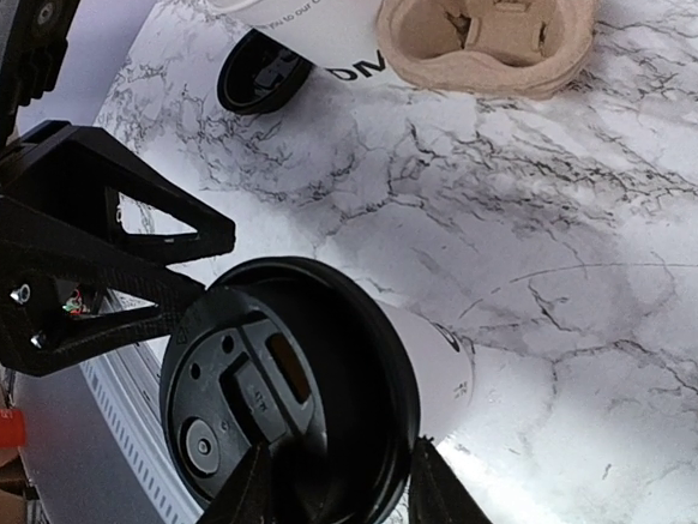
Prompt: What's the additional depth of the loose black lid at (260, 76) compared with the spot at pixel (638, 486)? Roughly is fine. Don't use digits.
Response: Six inches.

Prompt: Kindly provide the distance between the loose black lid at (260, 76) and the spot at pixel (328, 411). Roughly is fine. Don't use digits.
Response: Eleven inches.

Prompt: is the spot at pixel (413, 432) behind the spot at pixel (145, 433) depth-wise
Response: No.

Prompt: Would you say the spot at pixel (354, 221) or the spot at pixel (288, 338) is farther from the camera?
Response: The spot at pixel (354, 221).

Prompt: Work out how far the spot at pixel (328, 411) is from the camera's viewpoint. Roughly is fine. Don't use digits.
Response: Three inches.

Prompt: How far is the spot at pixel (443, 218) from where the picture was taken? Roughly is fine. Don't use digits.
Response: Eight inches.

